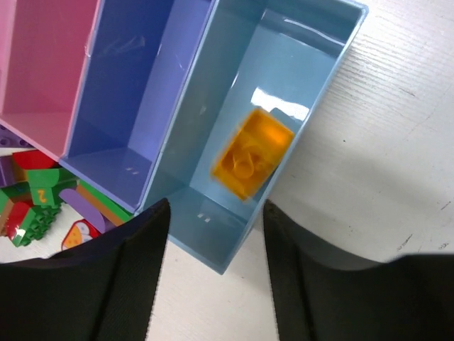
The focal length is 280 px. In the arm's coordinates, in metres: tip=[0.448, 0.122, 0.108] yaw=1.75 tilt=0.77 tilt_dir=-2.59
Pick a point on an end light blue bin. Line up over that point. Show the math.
End light blue bin: pixel (270, 55)
Going straight down, the gripper lands at: (238, 189)
Error right in the picture ~ 0.010 m
Error up in the picture ~ 0.095 m
Picture right, in the arm's axes = (cos(yaw), sin(yaw)) = (cos(1.75), sin(1.75)) = (-0.178, 0.984)
Picture up, in the arm's axes = (-sin(yaw), cos(yaw)) = (-0.984, -0.178)
Move = error right * picture right + error up * picture up = 0.010 * (-0.178, 0.984) + 0.095 * (-0.984, -0.178) = (-0.095, -0.007) m
Goal = tip + move = (0.448, 0.122) + (-0.095, -0.007) = (0.353, 0.115) m
Distance to move = sqrt((-0.095)**2 + (-0.007)**2) = 0.095 m
Already lined up (within 0.02 m)? 0.095 >= 0.02, so no
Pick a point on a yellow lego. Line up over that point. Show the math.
Yellow lego: pixel (256, 150)
Going straight down, the gripper lands at: (238, 189)
Error right in the picture ~ 0.010 m
Error up in the picture ~ 0.026 m
Picture right, in the arm's axes = (cos(yaw), sin(yaw)) = (cos(1.75), sin(1.75)) = (-0.178, 0.984)
Picture up, in the arm's axes = (-sin(yaw), cos(yaw)) = (-0.984, -0.178)
Move = error right * picture right + error up * picture up = 0.010 * (-0.178, 0.984) + 0.026 * (-0.984, -0.178) = (-0.027, 0.005) m
Goal = tip + move = (0.448, 0.122) + (-0.027, 0.005) = (0.421, 0.127) m
Distance to move = sqrt((-0.027)**2 + 0.005**2) = 0.027 m
Already lined up (within 0.02 m)? 0.027 >= 0.02, so no
